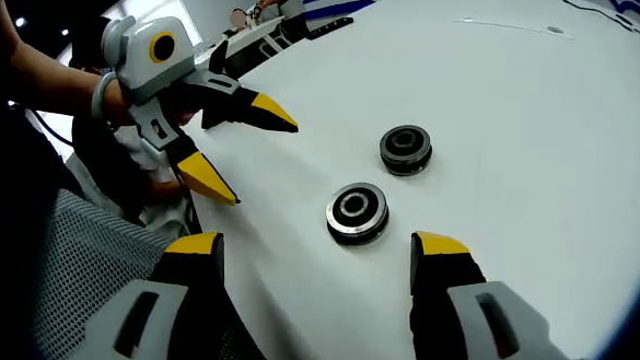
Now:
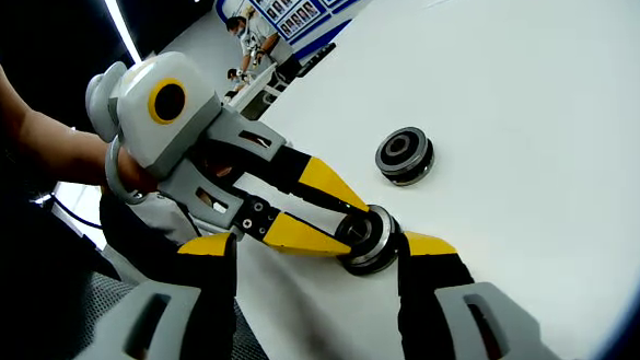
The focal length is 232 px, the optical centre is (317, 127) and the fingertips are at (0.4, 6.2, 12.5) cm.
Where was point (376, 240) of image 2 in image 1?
[369, 218]
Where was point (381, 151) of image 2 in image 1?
[386, 139]
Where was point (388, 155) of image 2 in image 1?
[394, 145]
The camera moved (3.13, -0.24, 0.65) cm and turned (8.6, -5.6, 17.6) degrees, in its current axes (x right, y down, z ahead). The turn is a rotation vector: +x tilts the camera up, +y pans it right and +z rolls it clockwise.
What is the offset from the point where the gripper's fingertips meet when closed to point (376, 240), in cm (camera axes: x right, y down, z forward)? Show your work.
In image 1: (369, 218)
Lens distortion: large, but it has little effect on this depth
Corrected for the turn = (369, 218) rotated by (-8.6, 5.6, -17.6) degrees = (431, 238)
Parallax in x = 431 - 376 = 55 px
Pixels from centre = 431 - 317 = 114 px
Depth = (focal length * move right - pixels from centre * move ahead) / parallax = (232 * 3.13 - 114 * 0.65) / 55 = (726.16 - 74.1) / 55 = 652.06 / 55 = 11.9 cm
Right of the camera ≈ 3.4 cm
Down from the camera ≈ 6.5 cm
Offset = (right, down, depth) - fingertips = (3.4, 6.5, 11.9) - (0.4, 6.2, 12.5) = (3.0, 0.3, -0.6) cm
Between the fingers? maybe
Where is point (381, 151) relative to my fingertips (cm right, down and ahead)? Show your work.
In image 1: (386, 139)
Lens distortion: small
Corrected for the turn = (386, 139) rotated by (-8.6, 5.6, -17.6) degrees = (418, 149)
Parallax in x = 418 - 381 = 37 px
Pixels from centre = 418 - 317 = 101 px
Depth = (focal length * move right - pixels from centre * move ahead) / parallax = (232 * 3.13 - 101 * 0.65) / 37 = (726.16 - 65.65) / 37 = 660.51 / 37 = 17.9 cm
Right of the camera = (x - centre x) * depth / focal length = (381 - 317) * 17.9 / 232 = 4.9 cm
Down from the camera = (y - centre y) * depth / focal length = (151 - 127) * 17.9 / 232 = 1.9 cm
Offset = (right, down, depth) - fingertips = (4.9, 1.9, 17.9) - (0.4, 6.2, 12.5) = (4.5, -4.3, 5.4) cm
Between the fingers? no
